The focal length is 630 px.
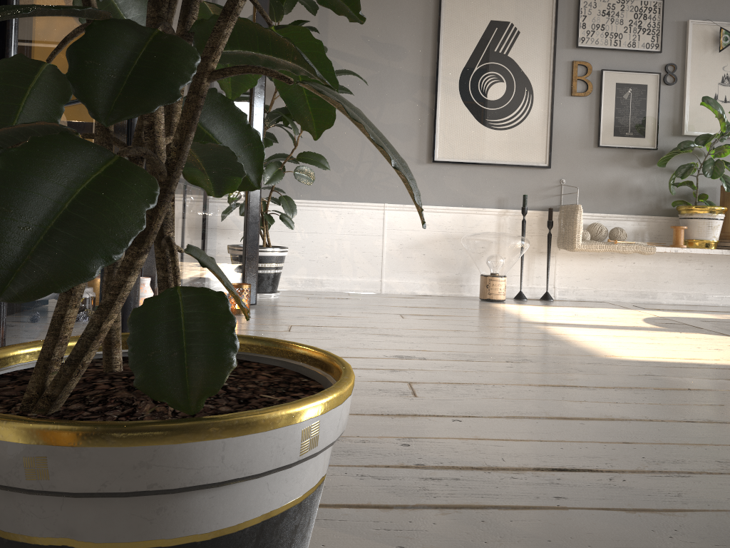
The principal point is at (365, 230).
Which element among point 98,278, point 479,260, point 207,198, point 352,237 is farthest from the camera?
point 352,237

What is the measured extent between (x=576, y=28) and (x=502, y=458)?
3.78 metres

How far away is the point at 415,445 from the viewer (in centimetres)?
125

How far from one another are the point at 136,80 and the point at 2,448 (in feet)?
0.84

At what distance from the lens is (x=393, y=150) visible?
1.74 ft

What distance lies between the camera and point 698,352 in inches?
96.9

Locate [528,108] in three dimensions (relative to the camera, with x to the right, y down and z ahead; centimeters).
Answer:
(110, -83, 426)

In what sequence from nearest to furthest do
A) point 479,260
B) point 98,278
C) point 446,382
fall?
1. point 98,278
2. point 446,382
3. point 479,260

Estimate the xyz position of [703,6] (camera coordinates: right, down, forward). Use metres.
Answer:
(2.34, -1.55, 4.36)

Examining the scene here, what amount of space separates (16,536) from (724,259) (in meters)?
4.80

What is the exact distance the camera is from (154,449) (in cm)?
41

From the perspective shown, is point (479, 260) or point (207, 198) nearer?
point (207, 198)

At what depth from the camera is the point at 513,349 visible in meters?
2.36

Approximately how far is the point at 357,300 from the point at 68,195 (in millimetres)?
3411

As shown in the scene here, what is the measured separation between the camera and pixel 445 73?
4.22 m

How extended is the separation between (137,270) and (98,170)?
0.12 m

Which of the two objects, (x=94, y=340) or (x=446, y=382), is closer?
(x=94, y=340)

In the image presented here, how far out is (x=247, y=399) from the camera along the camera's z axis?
561mm

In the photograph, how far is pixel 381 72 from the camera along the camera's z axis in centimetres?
422

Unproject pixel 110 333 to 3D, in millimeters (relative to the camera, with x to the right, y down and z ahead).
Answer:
(-250, 101, 620)

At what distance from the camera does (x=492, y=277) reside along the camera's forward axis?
394 cm

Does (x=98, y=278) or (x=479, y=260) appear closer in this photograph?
(x=98, y=278)

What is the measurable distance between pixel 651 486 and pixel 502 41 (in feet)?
11.8
